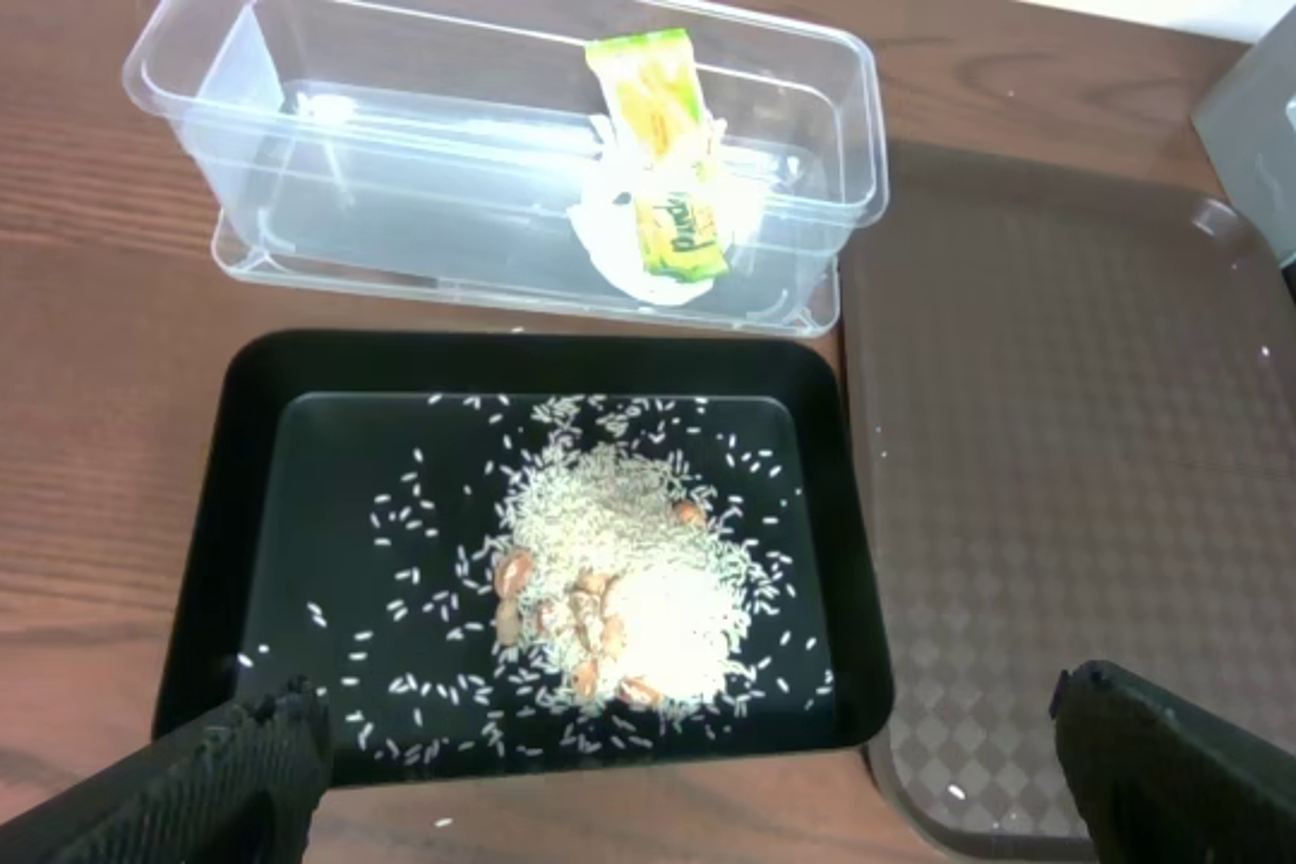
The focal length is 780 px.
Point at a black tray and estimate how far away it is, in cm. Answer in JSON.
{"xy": [339, 399], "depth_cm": 36.8}
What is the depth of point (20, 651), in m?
0.302
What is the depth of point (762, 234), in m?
0.353
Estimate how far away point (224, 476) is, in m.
0.319
